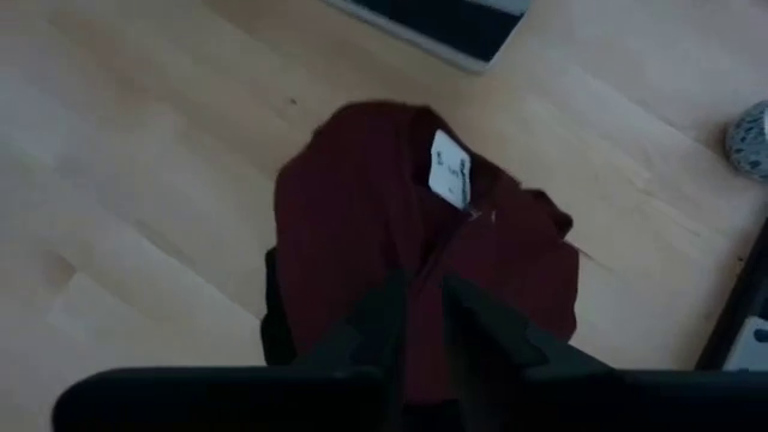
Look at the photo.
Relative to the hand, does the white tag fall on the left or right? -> right
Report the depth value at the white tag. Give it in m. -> 0.249
